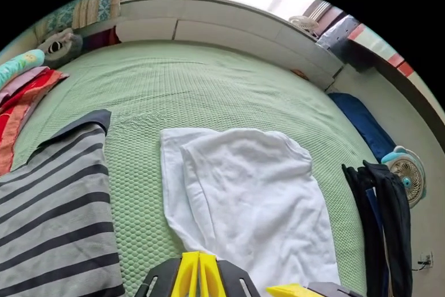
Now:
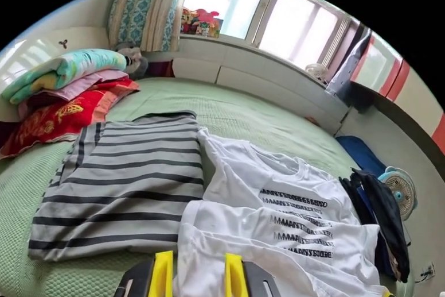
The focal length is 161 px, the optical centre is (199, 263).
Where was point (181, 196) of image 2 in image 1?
out of view
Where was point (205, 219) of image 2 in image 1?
out of view
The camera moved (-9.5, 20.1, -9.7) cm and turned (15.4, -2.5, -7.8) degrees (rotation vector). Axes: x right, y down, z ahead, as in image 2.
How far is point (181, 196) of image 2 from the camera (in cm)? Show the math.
Same point in image 1: out of view, so can't triangulate
Depth by eye ≈ 24.3 cm
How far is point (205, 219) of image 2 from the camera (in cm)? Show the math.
Same point in image 1: out of view, so can't triangulate
Depth by eye ≈ 23.0 cm
